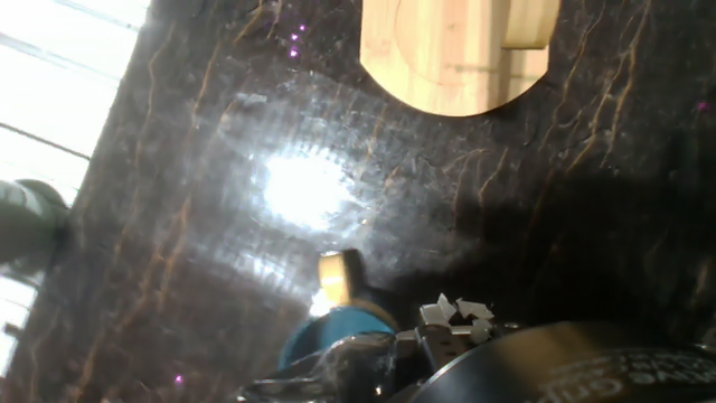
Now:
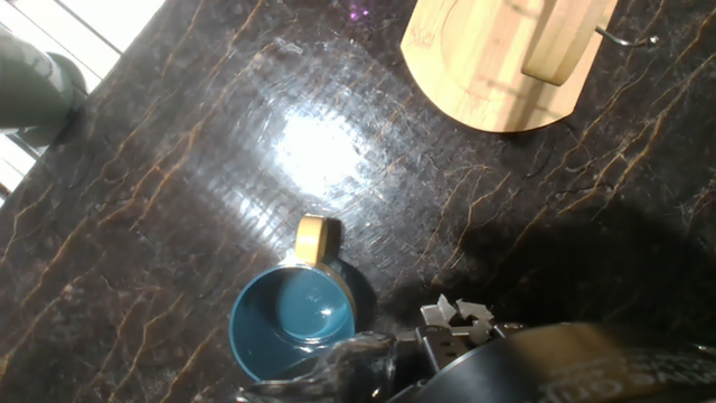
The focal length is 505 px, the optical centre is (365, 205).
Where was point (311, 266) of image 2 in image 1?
[345, 306]
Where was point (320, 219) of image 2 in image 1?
[337, 256]
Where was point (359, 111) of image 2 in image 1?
[340, 137]
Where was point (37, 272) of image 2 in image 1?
[70, 397]
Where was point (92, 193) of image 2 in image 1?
[102, 303]
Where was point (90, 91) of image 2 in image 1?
[70, 204]
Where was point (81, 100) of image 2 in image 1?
[63, 215]
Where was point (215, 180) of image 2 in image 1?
[220, 250]
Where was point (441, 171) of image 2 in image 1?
[439, 169]
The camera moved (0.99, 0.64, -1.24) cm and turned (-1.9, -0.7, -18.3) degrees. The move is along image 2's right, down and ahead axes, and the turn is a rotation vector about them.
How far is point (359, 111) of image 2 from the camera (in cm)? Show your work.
In image 1: (340, 137)
Lens distortion: small
Without the rotation = (340, 137) rotated by (1.9, 0.7, 18.3) degrees = (371, 117)
Disparity in x = 371 - 359 = 12 px
Pixels from centre = 371 - 365 = 6 px
Depth = (focal length · move right - pixels from centre · move ahead) / disparity = (505 · 0.99 - 6 · (-1.24)) / 12 = (499.95 - (-7.44)) / 12 = 507.39 / 12 = 42.3 cm
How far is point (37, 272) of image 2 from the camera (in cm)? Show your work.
In image 1: (70, 397)
Lens distortion: small
Without the rotation = (70, 397) rotated by (1.9, 0.7, 18.3) degrees = (39, 278)
Disparity in y = 278 - 272 = 6 px, too small to triangulate
Depth by eye ≈ 43.7 cm
